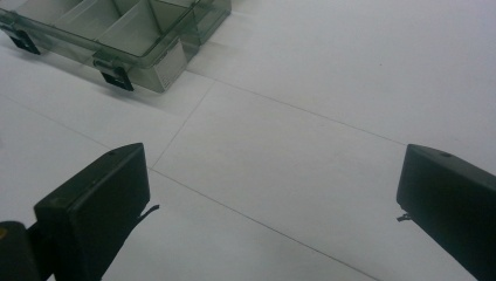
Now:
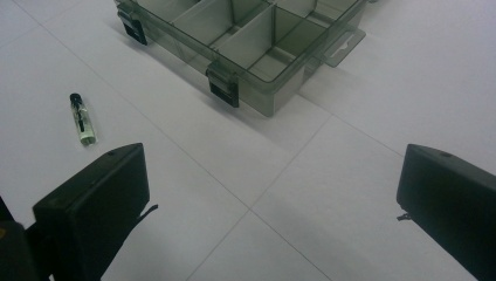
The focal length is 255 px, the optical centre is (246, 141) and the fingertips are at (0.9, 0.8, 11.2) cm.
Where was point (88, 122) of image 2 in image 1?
out of view
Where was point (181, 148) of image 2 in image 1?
[84, 135]
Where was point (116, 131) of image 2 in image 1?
[16, 134]
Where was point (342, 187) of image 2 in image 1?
[228, 134]
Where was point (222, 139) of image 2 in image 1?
[122, 120]
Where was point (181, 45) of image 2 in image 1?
[70, 45]
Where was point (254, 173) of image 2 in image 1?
[153, 140]
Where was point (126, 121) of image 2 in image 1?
[27, 124]
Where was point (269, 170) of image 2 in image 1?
[166, 134]
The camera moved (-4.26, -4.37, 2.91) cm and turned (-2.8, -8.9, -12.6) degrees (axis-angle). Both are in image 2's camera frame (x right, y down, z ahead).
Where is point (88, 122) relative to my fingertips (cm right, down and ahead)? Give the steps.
Same point in image 1: out of view, so can't triangulate
Depth by eye ~ 19.7 cm
Right of the camera = (x - centre x) * depth / focal length = (88 - 246) * 19.7 / 255 = -12.2 cm
Down from the camera = (y - centre y) * depth / focal length = (122 - 141) * 19.7 / 255 = -1.5 cm
Offset = (right, down, depth) - fingertips = (-12.2, -1.5, 19.7) - (0.9, 0.8, 11.2) = (-13.1, -2.3, 8.5) cm
Would closing now pinch that exact spot? no
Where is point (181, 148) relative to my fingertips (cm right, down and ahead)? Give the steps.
Same point in image 1: (84, 135)
Lens distortion: small
Without the rotation = (84, 135) rotated by (2.8, 8.9, 12.6) degrees = (140, 95)
Parallax in y = 95 - 148 = -53 px
Pixels from centre = 95 - 141 = -46 px
Depth = (focal length * move down - pixels from centre * move ahead) / parallax = (255 * (-4.37) - (-46) * 2.91) / (-53) = (-1114.35 - (-133.86)) / (-53) = -980.49 / (-53) = 18.5 cm
Right of the camera = (x - centre x) * depth / focal length = (181 - 246) * 18.5 / 255 = -4.7 cm
Down from the camera = (y - centre y) * depth / focal length = (148 - 141) * 18.5 / 255 = 0.5 cm
Offset = (right, down, depth) - fingertips = (-4.7, 0.5, 18.5) - (0.9, 0.8, 11.2) = (-5.6, -0.3, 7.3) cm
Would closing now pinch that exact spot? no
